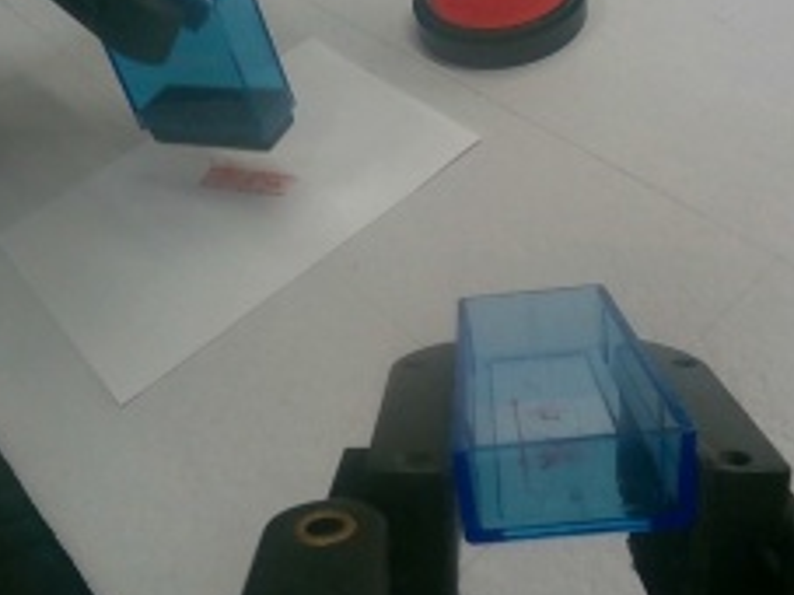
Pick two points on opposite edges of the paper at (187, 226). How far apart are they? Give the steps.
True span ≈ 14.6 cm
Edge pixels: (60, 320), (384, 82)
Apparent span = √((384 − 60)² + (320 − 82)²) = 402 px
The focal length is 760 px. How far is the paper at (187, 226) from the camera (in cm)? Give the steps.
Depth = focal length × true span ÷ apparent span = 760 × 14.6 ÷ 402 = 27.6 cm
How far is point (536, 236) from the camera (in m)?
0.241
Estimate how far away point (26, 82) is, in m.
0.327
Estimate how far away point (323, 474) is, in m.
0.204
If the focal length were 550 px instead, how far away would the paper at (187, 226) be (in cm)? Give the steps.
Depth = focal length × true span ÷ apparent span = 550 × 14.6 ÷ 402 = 20.0 cm
